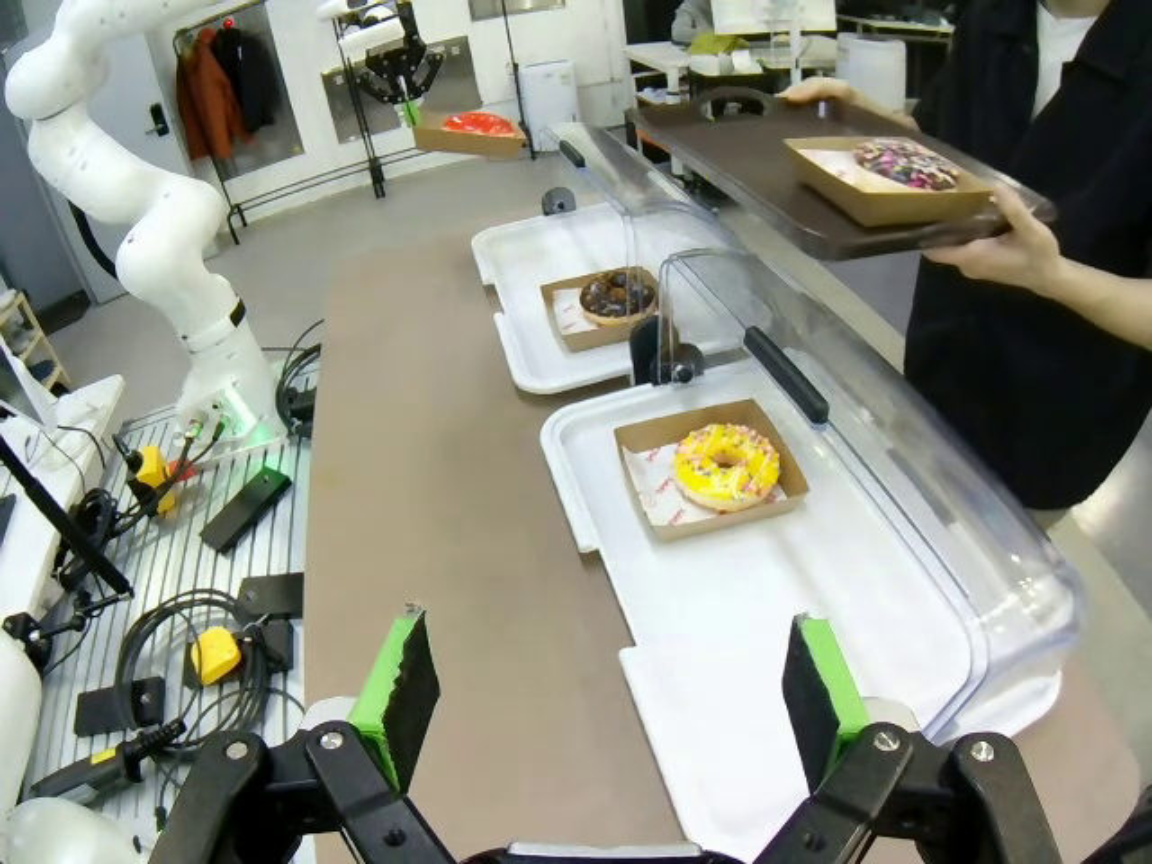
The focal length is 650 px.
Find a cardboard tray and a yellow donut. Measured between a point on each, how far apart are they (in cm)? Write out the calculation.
Cardboard tray: pixel (666, 431), depth ≈ 62.0 cm
Yellow donut: pixel (726, 467), depth ≈ 56.8 cm
Offset in the image plane ≈ 5.7 cm
Depth offset = 62.0 - 56.8 = 5.2 cm
Straight-line distance = √(offset in the image plane² + depth offset²) = √(5.7² + 5.2²) = 7.7 cm
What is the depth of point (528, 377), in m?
0.70
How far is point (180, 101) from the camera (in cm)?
306.9
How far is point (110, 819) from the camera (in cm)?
35.1
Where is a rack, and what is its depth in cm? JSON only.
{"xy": [294, 188], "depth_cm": 371.8}
